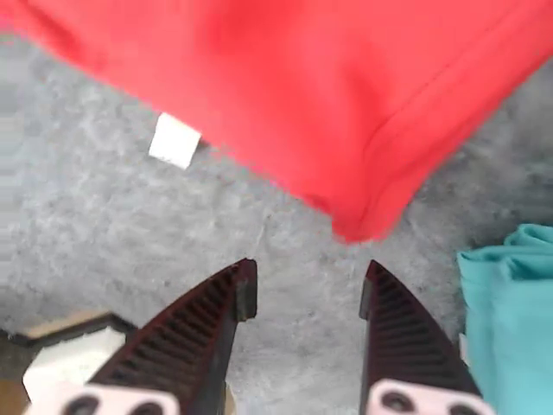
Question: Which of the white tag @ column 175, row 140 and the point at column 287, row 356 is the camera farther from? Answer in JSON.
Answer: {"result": "point at column 287, row 356"}

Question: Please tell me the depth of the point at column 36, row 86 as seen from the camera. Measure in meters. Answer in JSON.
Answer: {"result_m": 0.142}

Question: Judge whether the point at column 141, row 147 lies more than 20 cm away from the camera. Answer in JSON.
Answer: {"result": false}

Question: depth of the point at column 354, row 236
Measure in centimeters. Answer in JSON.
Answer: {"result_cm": 16.1}

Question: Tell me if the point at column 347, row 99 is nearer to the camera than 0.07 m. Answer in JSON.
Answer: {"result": false}

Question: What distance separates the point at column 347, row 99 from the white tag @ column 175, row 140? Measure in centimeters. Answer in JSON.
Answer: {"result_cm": 6.4}

